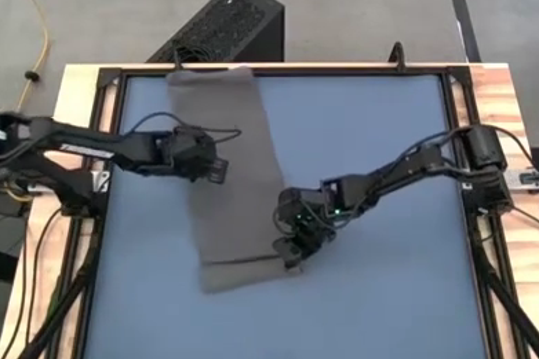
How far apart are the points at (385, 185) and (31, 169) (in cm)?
62.4
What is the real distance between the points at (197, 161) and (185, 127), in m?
0.137
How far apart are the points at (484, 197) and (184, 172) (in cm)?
62.1
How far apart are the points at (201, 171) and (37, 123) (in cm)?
36.8
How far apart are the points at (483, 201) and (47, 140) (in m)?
0.820
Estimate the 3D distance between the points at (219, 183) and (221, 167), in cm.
3.7
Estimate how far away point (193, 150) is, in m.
0.851
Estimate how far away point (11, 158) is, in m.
0.686
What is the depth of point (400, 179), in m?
0.743
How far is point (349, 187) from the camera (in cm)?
82.5
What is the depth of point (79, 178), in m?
0.908
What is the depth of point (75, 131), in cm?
74.0
